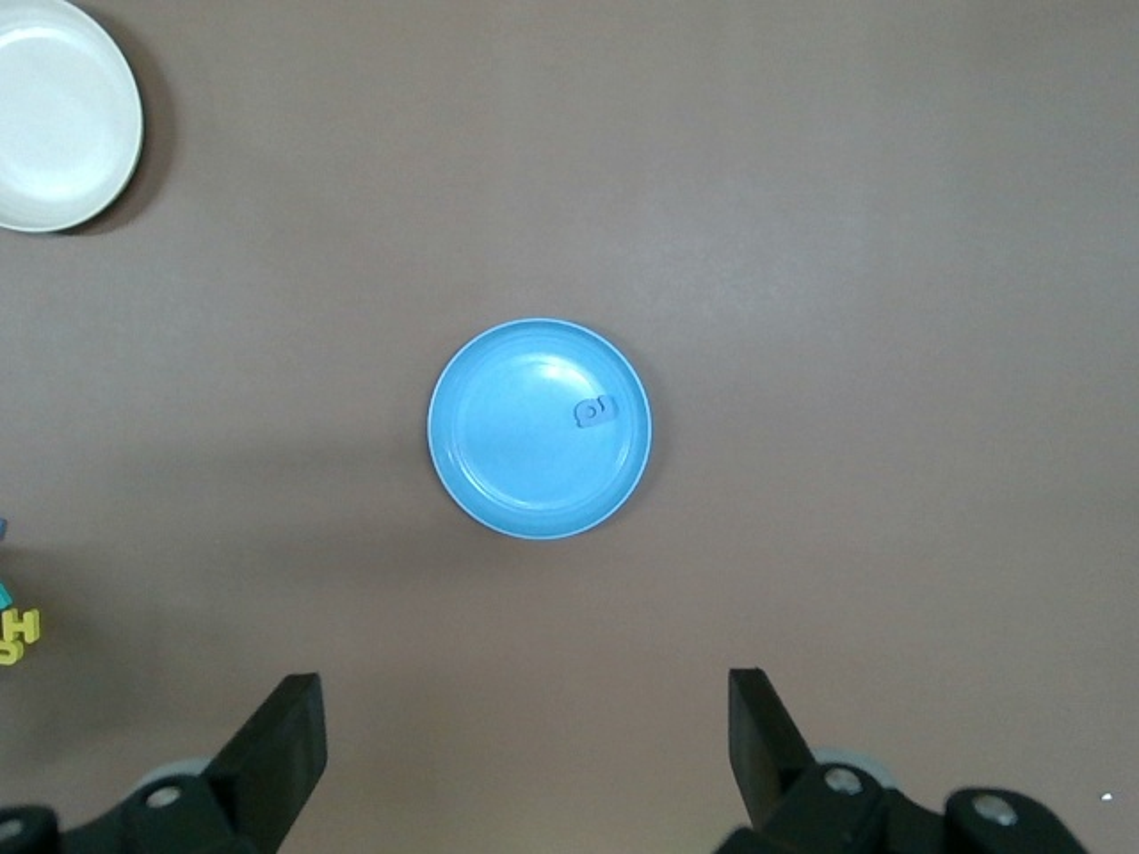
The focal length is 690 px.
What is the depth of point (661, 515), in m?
0.64
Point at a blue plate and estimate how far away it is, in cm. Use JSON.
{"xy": [516, 447], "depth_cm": 62.8}
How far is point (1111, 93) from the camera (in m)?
0.59
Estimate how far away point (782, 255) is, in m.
0.61
